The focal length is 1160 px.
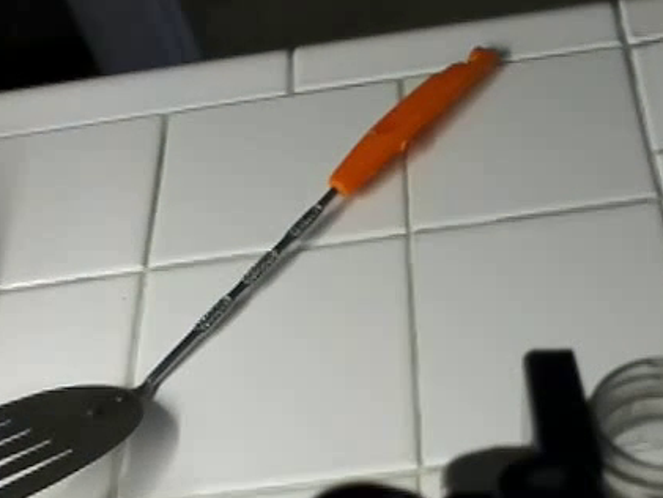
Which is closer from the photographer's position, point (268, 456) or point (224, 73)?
point (268, 456)

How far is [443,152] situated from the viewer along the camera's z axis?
48.7cm

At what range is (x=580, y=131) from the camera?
477 millimetres

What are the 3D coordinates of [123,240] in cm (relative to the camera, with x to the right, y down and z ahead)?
(-8.5, -0.3, 49.1)

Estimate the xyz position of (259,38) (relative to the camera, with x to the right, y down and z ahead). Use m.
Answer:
(-0.111, -0.335, 1.879)

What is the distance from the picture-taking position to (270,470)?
406mm

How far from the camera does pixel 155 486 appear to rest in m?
0.412

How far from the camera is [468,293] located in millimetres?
435

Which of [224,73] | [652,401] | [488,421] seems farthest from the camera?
[224,73]

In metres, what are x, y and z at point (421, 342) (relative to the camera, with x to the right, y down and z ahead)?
(0.034, 0.035, 0.426)

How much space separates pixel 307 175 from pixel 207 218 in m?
0.045

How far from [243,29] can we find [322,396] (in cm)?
155.1

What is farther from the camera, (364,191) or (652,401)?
(364,191)

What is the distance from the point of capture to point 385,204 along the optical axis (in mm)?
474

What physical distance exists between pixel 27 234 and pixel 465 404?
21.0cm

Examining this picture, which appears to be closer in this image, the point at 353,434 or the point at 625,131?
the point at 353,434

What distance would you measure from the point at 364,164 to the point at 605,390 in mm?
326

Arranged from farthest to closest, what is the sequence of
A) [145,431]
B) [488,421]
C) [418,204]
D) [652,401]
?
[418,204] > [145,431] > [488,421] > [652,401]

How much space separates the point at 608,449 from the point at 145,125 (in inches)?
16.28

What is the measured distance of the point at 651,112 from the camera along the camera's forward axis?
475mm

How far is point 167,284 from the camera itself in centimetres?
47.0

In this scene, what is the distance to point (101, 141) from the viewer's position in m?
0.535
